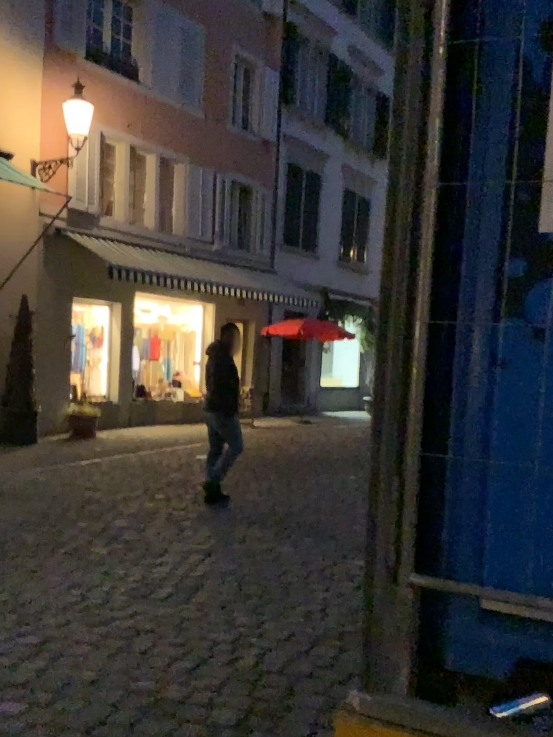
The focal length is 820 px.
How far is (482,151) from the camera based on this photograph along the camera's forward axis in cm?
191

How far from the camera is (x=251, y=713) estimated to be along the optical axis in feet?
9.82

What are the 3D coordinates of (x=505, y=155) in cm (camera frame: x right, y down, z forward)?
(51, -48, 186)

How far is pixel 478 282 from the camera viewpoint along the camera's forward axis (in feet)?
6.24

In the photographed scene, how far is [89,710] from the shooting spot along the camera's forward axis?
120 inches

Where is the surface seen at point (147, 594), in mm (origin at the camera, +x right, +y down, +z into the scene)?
(-717, 1256, 4478)

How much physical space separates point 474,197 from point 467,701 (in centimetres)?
118

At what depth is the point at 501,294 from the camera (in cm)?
187

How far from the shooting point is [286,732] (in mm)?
2845

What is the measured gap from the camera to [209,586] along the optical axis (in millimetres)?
4629

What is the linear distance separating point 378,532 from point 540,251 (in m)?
0.73

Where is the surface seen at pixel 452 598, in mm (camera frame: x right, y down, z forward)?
(408, 535, 1888)

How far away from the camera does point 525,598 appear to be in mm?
1824

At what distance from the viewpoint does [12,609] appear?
421 cm
